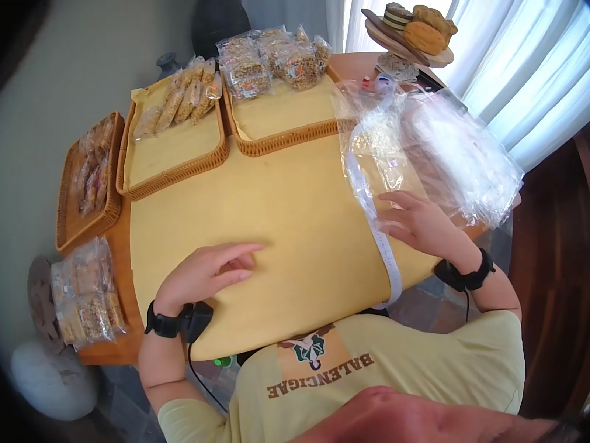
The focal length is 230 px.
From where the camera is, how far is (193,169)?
374 mm

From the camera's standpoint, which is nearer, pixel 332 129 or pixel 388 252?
pixel 388 252

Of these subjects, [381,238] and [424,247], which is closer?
[424,247]

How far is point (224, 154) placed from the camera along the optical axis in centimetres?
38.4

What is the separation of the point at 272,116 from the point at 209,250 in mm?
297

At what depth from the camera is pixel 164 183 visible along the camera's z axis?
37.5 cm

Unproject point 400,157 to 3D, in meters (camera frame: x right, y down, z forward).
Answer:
(0.199, -0.122, 0.385)

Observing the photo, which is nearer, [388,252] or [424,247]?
[424,247]

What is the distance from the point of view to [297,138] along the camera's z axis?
38.6cm

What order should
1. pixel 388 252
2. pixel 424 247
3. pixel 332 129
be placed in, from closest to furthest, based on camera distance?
pixel 424 247 < pixel 388 252 < pixel 332 129

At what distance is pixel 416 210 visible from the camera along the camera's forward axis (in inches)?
11.03

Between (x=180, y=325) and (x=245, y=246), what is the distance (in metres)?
0.15

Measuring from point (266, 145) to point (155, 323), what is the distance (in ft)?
1.07

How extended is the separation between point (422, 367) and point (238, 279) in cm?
24.5

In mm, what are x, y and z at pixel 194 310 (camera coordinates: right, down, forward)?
(-137, 120, 267)

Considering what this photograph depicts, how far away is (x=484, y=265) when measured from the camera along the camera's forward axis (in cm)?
23.1

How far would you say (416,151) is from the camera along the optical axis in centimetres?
38.7

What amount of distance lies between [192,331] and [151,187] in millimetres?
270

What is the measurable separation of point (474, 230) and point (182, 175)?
0.56 metres

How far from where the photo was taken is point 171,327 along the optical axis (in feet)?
0.78

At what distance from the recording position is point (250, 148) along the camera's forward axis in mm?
374

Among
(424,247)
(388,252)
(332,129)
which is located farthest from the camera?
(332,129)

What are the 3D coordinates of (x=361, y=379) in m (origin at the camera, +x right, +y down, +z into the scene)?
(0.067, 0.168, 0.190)
